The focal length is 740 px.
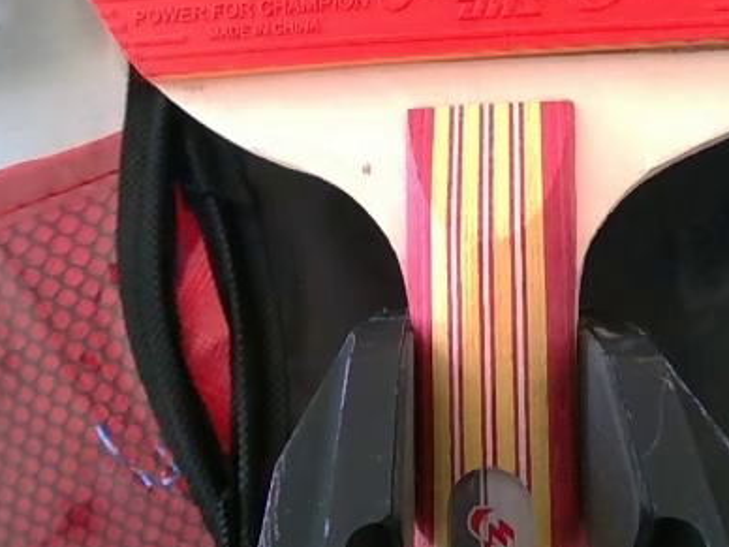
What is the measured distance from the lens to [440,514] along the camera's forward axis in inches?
4.04

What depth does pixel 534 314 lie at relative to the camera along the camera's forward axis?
100 millimetres

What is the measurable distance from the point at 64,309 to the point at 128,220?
0.077ft

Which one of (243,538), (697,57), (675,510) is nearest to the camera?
(675,510)

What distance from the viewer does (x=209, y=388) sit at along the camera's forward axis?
0.498 feet

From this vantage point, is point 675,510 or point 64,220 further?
point 64,220

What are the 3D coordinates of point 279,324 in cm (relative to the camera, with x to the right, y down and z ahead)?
(-1.7, 1.0, 15.0)

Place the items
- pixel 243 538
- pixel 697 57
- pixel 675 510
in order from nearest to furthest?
pixel 675 510
pixel 697 57
pixel 243 538

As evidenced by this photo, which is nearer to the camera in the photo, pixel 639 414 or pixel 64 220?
pixel 639 414

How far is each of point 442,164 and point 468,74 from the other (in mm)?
16

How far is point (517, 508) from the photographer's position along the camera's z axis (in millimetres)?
102

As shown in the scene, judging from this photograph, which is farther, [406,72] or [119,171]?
[119,171]

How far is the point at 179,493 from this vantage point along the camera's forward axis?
0.15 m

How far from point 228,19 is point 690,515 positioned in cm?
9.5

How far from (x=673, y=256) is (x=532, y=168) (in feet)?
0.13

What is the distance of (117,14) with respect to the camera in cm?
12.2

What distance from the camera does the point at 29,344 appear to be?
0.527 ft

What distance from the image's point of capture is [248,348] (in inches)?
5.86

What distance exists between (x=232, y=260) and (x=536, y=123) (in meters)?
0.07

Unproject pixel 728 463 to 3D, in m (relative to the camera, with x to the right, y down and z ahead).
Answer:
(0.039, 0.021, 0.076)

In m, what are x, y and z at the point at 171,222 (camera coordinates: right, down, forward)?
(-0.039, -0.010, 0.156)

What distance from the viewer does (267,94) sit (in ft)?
0.39

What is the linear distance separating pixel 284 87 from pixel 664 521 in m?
0.08
